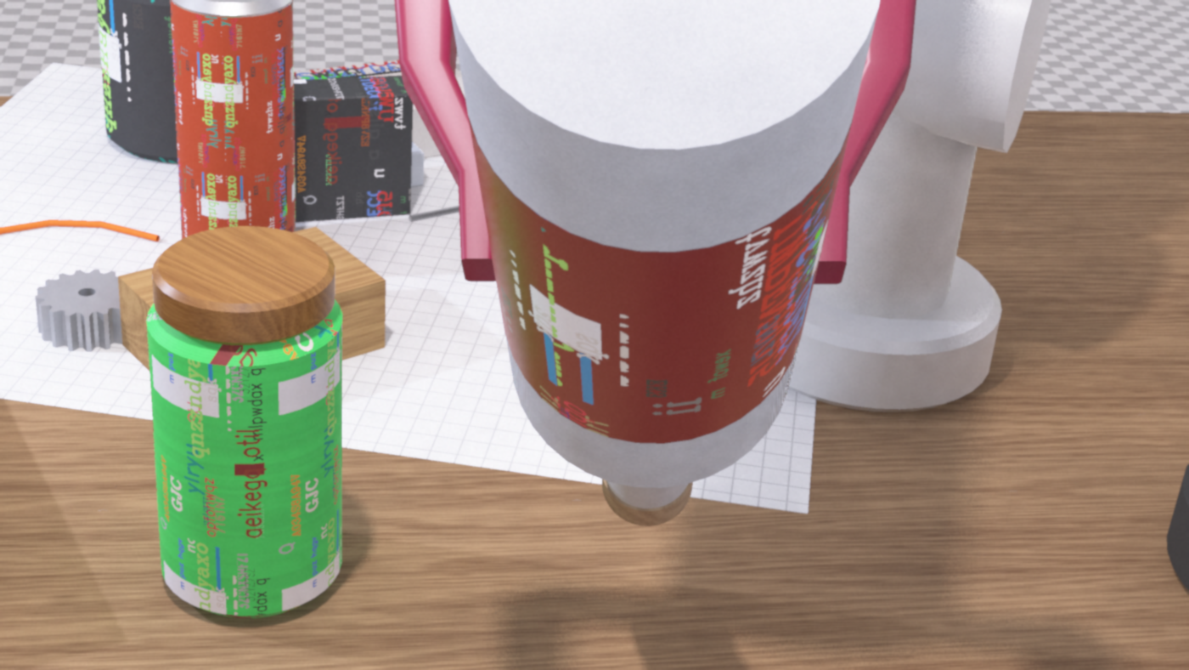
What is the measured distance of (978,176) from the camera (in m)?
0.998

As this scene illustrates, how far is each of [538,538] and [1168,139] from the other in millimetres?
572

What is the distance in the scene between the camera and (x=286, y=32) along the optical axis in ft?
2.579

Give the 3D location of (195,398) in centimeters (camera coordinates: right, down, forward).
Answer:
(-12.8, 2.0, 56.9)

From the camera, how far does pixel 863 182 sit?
743mm

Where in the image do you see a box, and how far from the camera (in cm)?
[352,148], 87.4 cm

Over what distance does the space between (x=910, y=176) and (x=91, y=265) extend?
0.380 meters

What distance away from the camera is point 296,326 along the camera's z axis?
56.6 centimetres

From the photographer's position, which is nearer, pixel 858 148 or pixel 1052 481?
pixel 858 148

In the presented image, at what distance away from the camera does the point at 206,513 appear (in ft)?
1.936

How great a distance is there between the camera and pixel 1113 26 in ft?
10.434

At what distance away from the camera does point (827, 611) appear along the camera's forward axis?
64.5cm

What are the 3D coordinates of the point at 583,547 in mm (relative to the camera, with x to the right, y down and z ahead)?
(-4, 80, 668)

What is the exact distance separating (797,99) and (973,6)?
0.418m

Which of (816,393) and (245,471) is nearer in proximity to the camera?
(245,471)

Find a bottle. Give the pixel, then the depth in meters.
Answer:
(657,217), 0.317 meters

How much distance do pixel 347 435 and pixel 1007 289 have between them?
34.8cm

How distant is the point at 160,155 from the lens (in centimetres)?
92.7

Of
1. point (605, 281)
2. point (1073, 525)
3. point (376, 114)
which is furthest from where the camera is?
point (376, 114)
